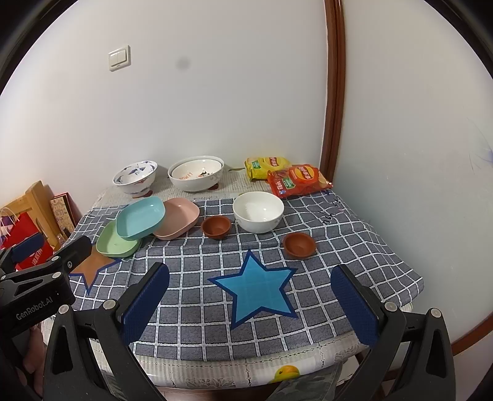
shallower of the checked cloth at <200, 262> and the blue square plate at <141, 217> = checked cloth
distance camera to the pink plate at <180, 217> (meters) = 0.50
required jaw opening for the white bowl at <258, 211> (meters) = 0.12
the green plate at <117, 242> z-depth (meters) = 0.42
